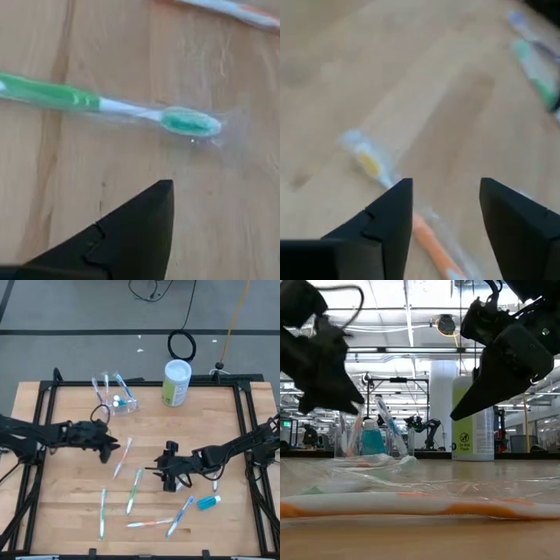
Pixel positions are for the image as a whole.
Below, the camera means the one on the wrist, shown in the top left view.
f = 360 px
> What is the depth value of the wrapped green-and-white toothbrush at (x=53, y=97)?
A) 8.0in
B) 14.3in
A
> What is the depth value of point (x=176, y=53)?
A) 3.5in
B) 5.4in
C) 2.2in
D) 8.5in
D
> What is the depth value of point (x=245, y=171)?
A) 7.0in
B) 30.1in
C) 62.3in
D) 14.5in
A
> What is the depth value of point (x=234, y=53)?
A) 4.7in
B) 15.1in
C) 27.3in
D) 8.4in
D
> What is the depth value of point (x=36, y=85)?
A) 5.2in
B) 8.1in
B
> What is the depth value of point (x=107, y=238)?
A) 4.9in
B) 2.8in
B
